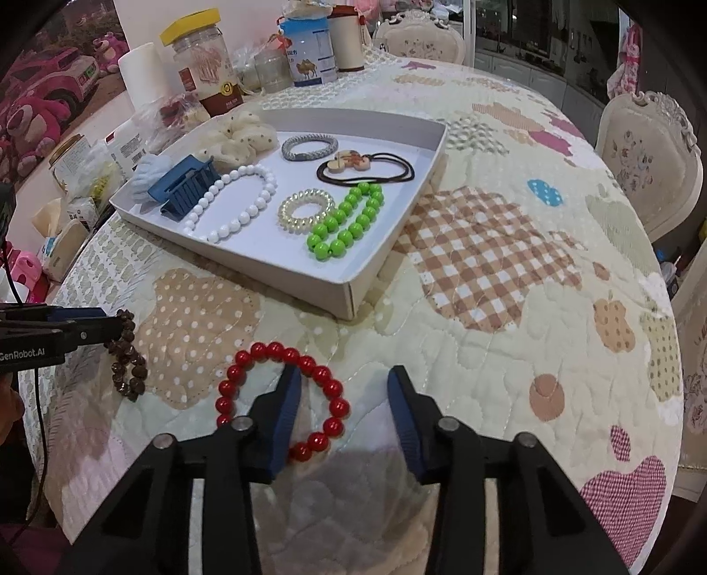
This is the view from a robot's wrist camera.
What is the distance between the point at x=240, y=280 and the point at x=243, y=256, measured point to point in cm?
3.9
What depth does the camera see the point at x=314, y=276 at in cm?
12.0
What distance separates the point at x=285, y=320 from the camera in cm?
15.1
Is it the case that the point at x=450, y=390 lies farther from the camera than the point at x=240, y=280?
nope
